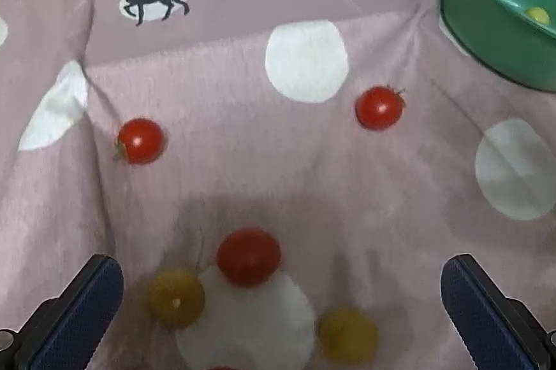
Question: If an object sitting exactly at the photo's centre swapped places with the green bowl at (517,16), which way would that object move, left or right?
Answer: Right

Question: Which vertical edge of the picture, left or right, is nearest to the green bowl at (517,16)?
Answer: Right

